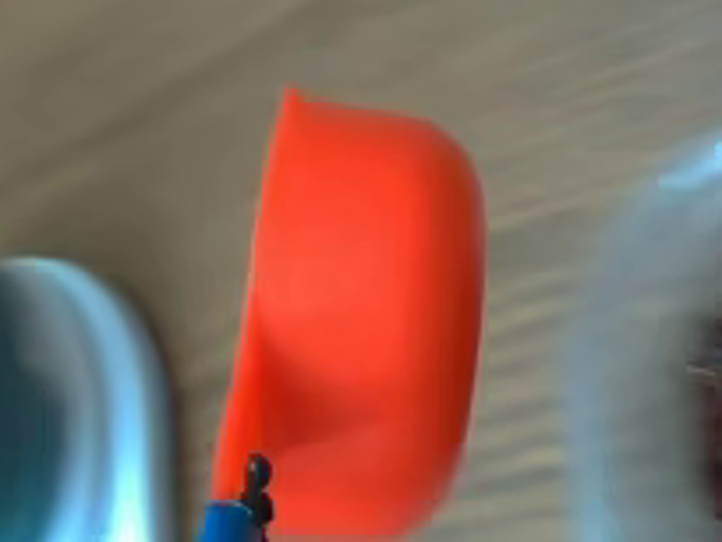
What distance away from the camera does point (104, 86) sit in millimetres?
452

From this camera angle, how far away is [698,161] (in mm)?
207

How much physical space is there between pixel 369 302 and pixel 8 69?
0.411 meters

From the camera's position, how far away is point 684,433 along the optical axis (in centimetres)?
22.4

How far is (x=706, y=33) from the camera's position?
0.970 ft

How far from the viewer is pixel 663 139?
0.297m

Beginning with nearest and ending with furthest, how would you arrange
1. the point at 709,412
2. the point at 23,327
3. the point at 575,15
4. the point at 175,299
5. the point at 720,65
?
the point at 709,412
the point at 720,65
the point at 575,15
the point at 23,327
the point at 175,299

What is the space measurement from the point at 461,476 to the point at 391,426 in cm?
18.1

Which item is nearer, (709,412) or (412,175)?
(412,175)

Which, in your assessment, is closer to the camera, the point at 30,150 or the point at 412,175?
the point at 412,175

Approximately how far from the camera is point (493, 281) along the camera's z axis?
0.319m

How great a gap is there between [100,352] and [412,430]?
0.853 feet

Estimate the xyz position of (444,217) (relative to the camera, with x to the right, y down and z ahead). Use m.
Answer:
(0.010, -0.006, 0.140)

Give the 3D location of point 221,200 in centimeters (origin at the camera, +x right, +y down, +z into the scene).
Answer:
(-4.9, -2.4, 39.6)

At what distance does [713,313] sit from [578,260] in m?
0.079

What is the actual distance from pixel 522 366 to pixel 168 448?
133 millimetres

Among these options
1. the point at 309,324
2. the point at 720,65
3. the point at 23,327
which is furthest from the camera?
the point at 23,327

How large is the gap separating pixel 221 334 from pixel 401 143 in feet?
0.808

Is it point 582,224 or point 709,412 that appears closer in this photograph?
point 709,412

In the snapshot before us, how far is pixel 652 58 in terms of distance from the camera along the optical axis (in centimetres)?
30.3

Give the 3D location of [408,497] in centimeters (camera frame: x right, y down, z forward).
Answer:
(0.6, 2.8, 14.3)

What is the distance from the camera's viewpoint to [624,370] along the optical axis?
0.212 m

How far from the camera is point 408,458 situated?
0.456 ft
